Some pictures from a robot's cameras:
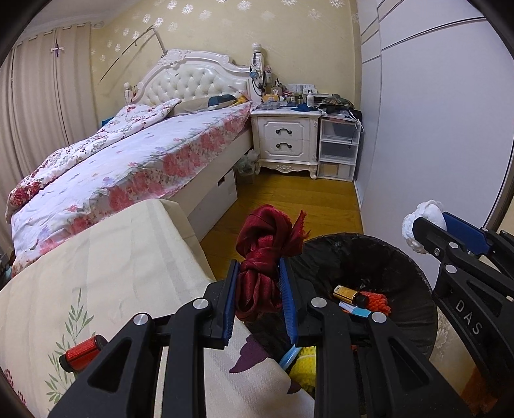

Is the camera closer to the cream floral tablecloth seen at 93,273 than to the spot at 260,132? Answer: yes
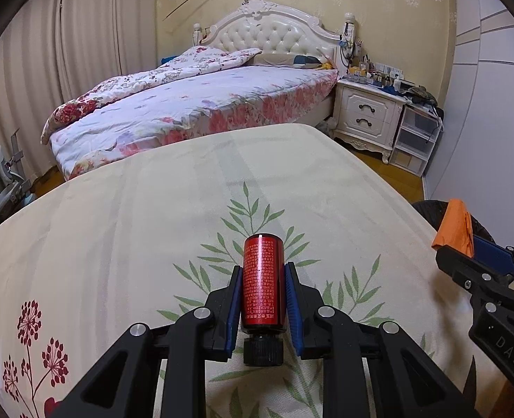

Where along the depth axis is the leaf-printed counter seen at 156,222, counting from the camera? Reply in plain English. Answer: The leaf-printed counter seen at 156,222 sits 0.19 m from the camera.
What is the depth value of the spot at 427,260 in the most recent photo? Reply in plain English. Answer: The estimated depth of the spot at 427,260 in the most recent photo from the camera is 0.14 m.
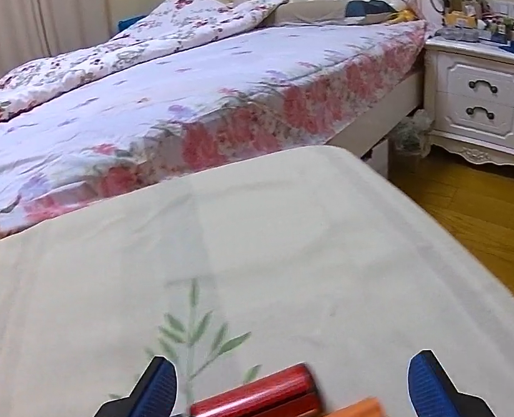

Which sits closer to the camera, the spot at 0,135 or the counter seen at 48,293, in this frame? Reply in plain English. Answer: Of the counter seen at 48,293 and the spot at 0,135, the one nearer the lens is the counter seen at 48,293.
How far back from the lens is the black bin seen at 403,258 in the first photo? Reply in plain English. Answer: The image puts the black bin seen at 403,258 in the first photo at a depth of 0.25 m.
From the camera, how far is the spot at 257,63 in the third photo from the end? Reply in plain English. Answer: The distance between the lens and the spot at 257,63 in the third photo from the end is 1.46 m.
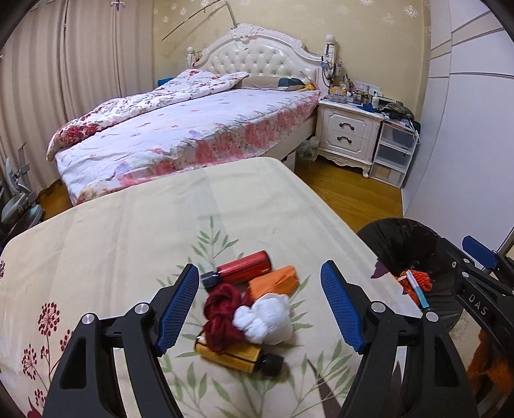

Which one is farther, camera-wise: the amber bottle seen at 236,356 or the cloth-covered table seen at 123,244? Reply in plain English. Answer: Looking at the amber bottle seen at 236,356 and the cloth-covered table seen at 123,244, the one further back is the cloth-covered table.
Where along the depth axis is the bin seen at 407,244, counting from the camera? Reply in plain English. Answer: The camera is separated from the bin seen at 407,244 by 0.36 m.
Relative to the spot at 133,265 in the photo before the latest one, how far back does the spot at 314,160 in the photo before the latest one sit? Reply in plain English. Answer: How much farther the spot at 314,160 in the photo before the latest one is than the spot at 133,265 in the photo before the latest one from the camera: 0.09 m.
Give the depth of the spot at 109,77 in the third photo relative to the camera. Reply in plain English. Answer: In camera coordinates, the spot at 109,77 in the third photo has a depth of 1.15 m.
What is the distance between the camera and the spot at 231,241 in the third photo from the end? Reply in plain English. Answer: The spot at 231,241 in the third photo from the end appears at a camera distance of 0.17 m.
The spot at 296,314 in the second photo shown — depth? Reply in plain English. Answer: The spot at 296,314 in the second photo shown appears at a camera distance of 0.08 m.
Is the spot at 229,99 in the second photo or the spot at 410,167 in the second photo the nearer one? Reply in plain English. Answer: Looking at the spot at 229,99 in the second photo and the spot at 410,167 in the second photo, the camera sits closer to the spot at 229,99 in the second photo.
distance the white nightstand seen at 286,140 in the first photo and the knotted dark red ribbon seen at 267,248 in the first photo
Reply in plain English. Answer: A string stretched from the white nightstand seen at 286,140 in the first photo to the knotted dark red ribbon seen at 267,248 in the first photo would measure 1.50 m.
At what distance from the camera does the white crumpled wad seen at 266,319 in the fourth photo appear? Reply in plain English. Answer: The depth of the white crumpled wad seen at 266,319 in the fourth photo is 0.13 m.
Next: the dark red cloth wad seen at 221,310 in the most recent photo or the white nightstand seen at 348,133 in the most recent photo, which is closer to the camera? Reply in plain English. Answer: Of the dark red cloth wad seen at 221,310 in the most recent photo and the white nightstand seen at 348,133 in the most recent photo, nearest the camera position is the dark red cloth wad.
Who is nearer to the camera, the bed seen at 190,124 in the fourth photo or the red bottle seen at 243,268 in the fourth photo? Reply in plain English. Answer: Of the bed seen at 190,124 in the fourth photo and the red bottle seen at 243,268 in the fourth photo, the lower depth value goes to the red bottle.
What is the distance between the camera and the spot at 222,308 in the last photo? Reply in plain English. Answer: The spot at 222,308 in the last photo is at a depth of 0.16 m.
